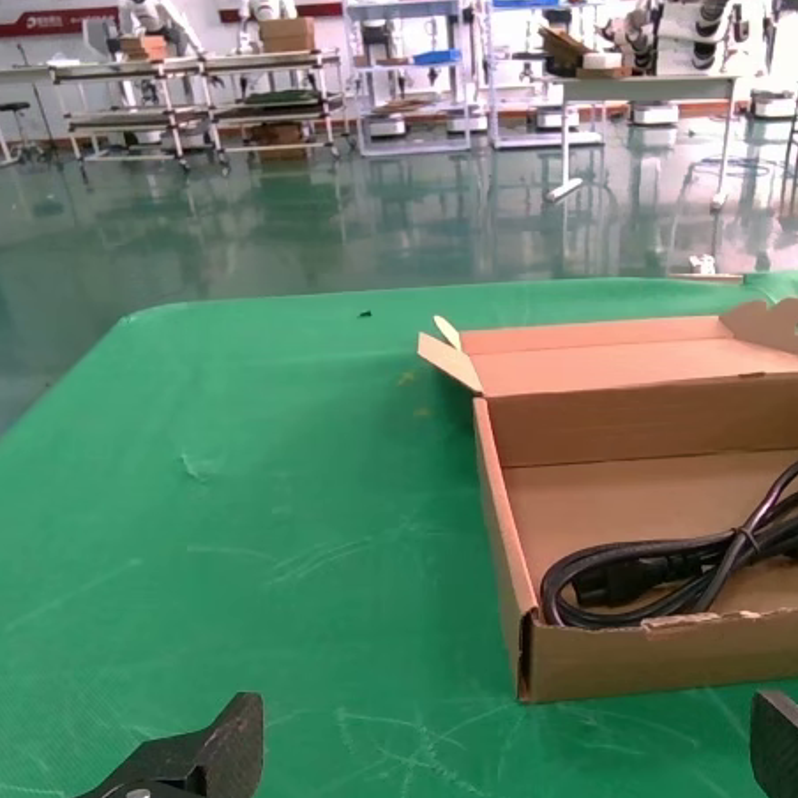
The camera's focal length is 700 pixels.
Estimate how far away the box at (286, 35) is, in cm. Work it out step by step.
Physical size ≈ 32.9 cm
Opposite edges: (262, 38), (313, 33)
Apparent size = sqrt((313 - 262)^2 + (38 - 33)^2) = 51 px
Distance = focal length * physical size / apparent size = 700 * 32.9 / 51 = 451.6 cm
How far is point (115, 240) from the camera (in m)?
3.487
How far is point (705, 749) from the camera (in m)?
0.269
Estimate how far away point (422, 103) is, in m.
4.714
